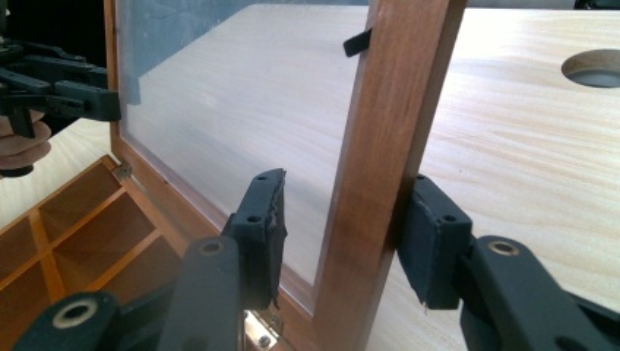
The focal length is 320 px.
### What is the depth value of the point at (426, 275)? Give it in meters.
0.076

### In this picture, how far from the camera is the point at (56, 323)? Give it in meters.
0.052

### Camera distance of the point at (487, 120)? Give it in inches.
9.1

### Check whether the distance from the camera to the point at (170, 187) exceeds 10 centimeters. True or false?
true

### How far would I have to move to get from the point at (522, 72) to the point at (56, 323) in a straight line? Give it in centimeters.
31.5

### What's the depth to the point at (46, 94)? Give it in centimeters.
22.1

